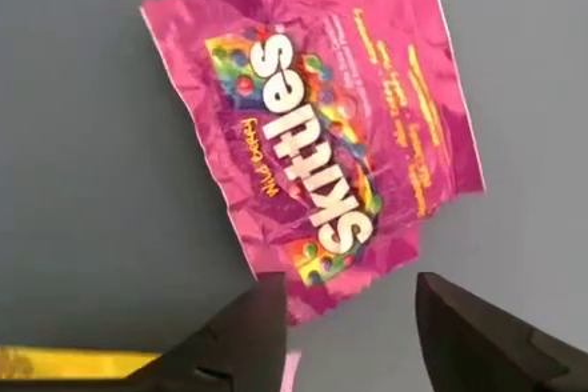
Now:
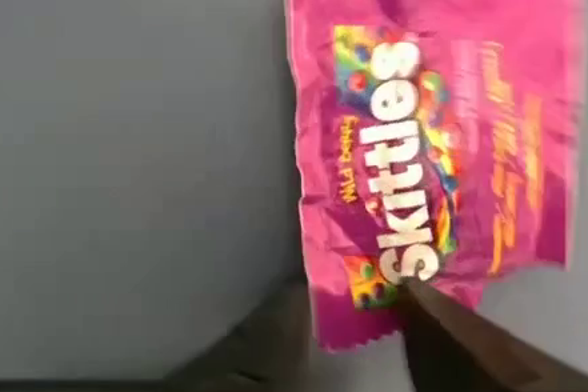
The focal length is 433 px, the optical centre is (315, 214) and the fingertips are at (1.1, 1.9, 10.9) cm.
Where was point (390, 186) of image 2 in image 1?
[305, 169]
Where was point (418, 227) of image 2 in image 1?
[342, 198]
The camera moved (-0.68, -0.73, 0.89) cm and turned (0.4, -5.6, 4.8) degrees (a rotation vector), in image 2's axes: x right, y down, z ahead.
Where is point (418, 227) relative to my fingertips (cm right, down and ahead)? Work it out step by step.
Same point in image 1: (342, 198)
Lens distortion: small
Corrected for the turn = (342, 198) rotated by (-0.4, 5.6, -4.8) degrees = (383, 197)
Shift in x = 383 - 418 = -35 px
Pixels from centre = 383 - 315 = 68 px
Depth = (focal length · move right - pixels from centre · move ahead) / shift = (433 · (-0.68) - 68 · 0.89) / (-35) = (-294.44 - 60.52) / (-35) = -354.96 / (-35) = 10.1 cm
Right of the camera = (x - centre x) · depth / focal length = (418 - 315) · 10.1 / 433 = 2.4 cm
Down from the camera = (y - centre y) · depth / focal length = (227 - 214) · 10.1 / 433 = 0.3 cm
From the fingertips = (right, down, depth) - fingertips = (2.4, 0.3, 10.1) - (1.1, 1.9, 10.9) = (1.3, -1.6, -0.8) cm
Would closing now pinch that exact spot? maybe
